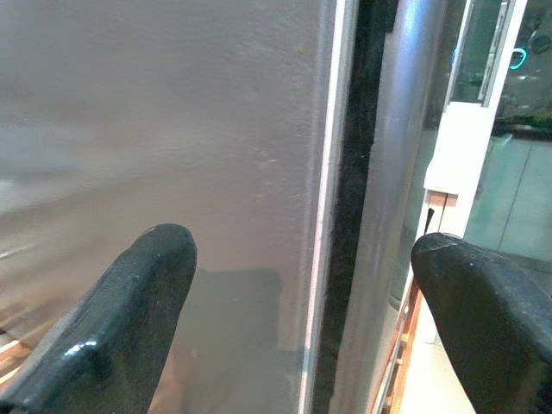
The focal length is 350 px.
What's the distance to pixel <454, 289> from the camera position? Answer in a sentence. The depth of pixel <454, 289> is 3.3 in.
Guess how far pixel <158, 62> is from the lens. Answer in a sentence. Seen from the camera, pixel <158, 62> lies at a depth of 6.8 in.
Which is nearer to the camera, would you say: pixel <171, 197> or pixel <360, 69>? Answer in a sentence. Of pixel <171, 197> and pixel <360, 69>, the lower depth value goes to pixel <360, 69>.
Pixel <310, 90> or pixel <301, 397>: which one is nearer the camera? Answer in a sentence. Looking at pixel <310, 90> and pixel <301, 397>, the camera sits closer to pixel <310, 90>.
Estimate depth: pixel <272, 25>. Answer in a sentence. Measured from the camera, pixel <272, 25> is 5.6 in away.
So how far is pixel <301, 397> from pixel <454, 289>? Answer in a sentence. Measured point to point, pixel <301, 397> and pixel <454, 289> are 6.5 in apart.
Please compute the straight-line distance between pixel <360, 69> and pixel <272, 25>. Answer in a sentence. Pixel <360, 69> and pixel <272, 25> sit about 1.6 in from each other.
